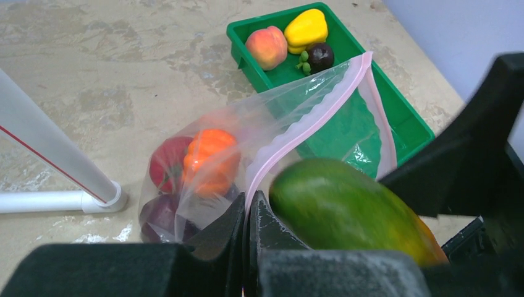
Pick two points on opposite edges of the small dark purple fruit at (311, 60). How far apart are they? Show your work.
Physical span ≈ 7.5 cm
Endpoints: (296, 67), (332, 51)
Apparent span = √((332 − 296)² + (67 − 51)²) = 39 px
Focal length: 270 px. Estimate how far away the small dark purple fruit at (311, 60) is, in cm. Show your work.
Distance = focal length × physical span ÷ apparent span = 270 × 7.5 ÷ 39 = 51.9 cm
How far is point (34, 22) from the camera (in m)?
0.45
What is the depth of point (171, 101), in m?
0.45
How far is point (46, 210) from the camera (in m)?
0.33
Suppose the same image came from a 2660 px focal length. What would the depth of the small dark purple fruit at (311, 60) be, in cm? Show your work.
Distance = focal length × physical span ÷ apparent span = 2660 × 7.5 ÷ 39 = 511.5 cm
